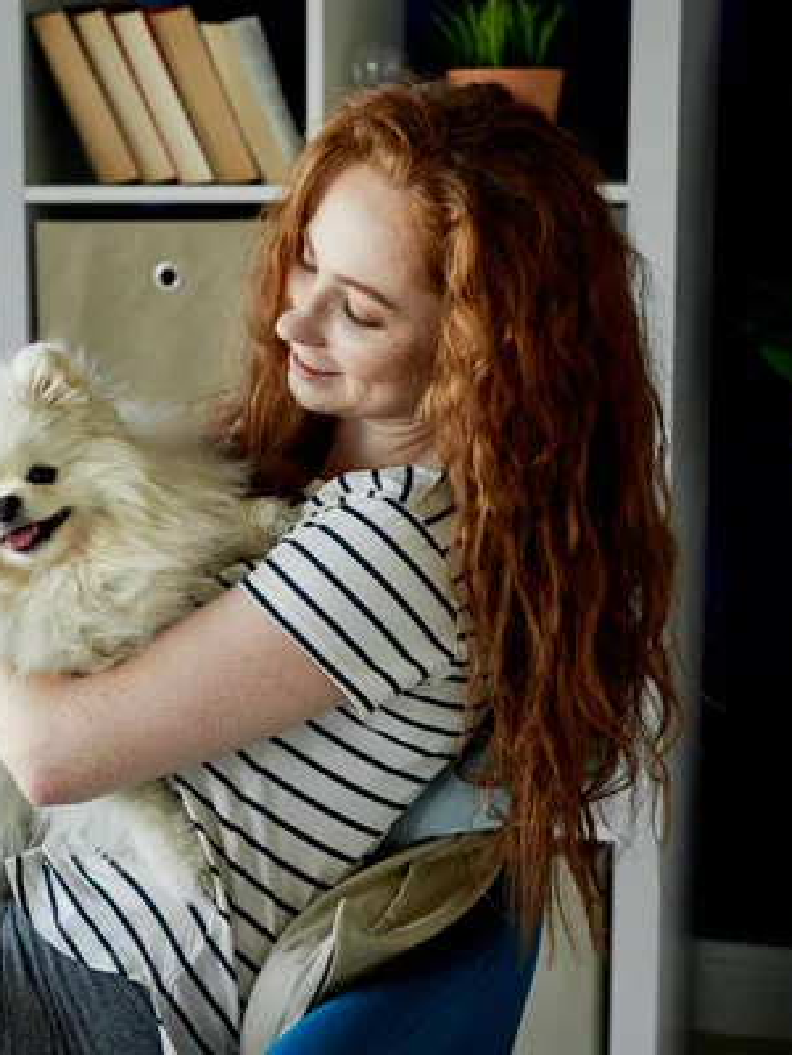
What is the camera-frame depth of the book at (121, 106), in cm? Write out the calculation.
Opposite edges: (87, 12), (161, 182)
True size parallel to the image plane ≈ 24.1 cm
Apparent size = √((161 - 87)² + (182 - 12)²) = 185 px
Focal length ≈ 1790 px
Distance = focal length × true size / apparent size = 1790 × 24.1 / 185 = 233.2 cm
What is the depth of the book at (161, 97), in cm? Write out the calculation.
Opposite edges: (125, 13), (198, 183)
True size parallel to the image plane ≈ 23.8 cm
Apparent size = √((198 - 125)² + (183 - 13)²) = 185 px
Distance = focal length × true size / apparent size = 1790 × 23.8 / 185 = 230.3 cm
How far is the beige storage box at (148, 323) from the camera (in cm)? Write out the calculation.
Opposite edges: (35, 307), (244, 307)
True size parallel to the image plane ≈ 26.8 cm
Apparent size = 244 - 35 = 209 px
Distance = focal length × true size / apparent size = 1790 × 26.8 / 209 = 229.5 cm
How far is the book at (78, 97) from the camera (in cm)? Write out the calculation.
Opposite edges: (46, 11), (121, 184)
True size parallel to the image plane ≈ 24.4 cm
Apparent size = √((121 - 46)² + (184 - 11)²) = 189 px
Distance = focal length × true size / apparent size = 1790 × 24.4 / 189 = 231.1 cm
